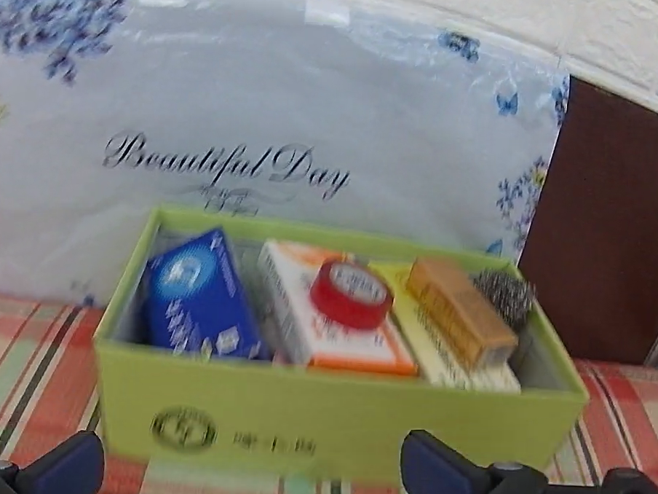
Is the red tape roll wider than 68 mm in width? Reply YES or NO.
NO
To reach the red tape roll, does the light green box seen at (220, 412) need to go left or right, judging by the image?
right
Considering only the vertical axis of the image, is the red tape roll down or up from the light green box seen at (220, 412)?
up
